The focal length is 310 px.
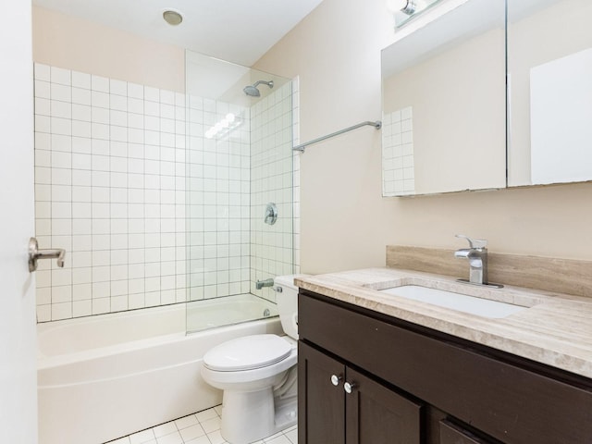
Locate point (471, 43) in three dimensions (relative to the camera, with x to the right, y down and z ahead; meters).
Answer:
(0.64, -0.65, 1.14)

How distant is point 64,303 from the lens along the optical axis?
2.07 m

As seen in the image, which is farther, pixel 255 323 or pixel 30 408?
pixel 255 323

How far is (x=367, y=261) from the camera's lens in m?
1.60

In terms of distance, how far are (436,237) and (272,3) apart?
5.60 feet

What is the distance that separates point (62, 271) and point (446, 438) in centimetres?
236

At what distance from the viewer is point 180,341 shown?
177 centimetres

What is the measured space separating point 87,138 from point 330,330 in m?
2.15

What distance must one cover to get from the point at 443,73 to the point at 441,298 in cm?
87

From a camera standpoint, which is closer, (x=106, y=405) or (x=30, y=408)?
(x=30, y=408)

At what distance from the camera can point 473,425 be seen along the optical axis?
2.03 feet

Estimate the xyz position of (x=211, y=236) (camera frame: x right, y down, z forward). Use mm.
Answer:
(-598, 101, 2195)

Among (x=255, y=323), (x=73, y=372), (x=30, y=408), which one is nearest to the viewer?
(x=30, y=408)

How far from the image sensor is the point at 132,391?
5.38 feet

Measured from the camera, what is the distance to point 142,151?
2.33m

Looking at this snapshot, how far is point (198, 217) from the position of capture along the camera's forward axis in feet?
7.04

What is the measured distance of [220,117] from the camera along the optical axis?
2271 mm

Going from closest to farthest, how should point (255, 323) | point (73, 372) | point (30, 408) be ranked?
point (30, 408) → point (73, 372) → point (255, 323)

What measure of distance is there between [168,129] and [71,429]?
6.46 feet

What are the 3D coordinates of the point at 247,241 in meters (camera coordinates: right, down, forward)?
(-0.37, 0.15, 2.36)

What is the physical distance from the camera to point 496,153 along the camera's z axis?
1069 millimetres

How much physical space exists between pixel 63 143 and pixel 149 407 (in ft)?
5.74

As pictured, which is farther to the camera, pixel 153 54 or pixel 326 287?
pixel 153 54
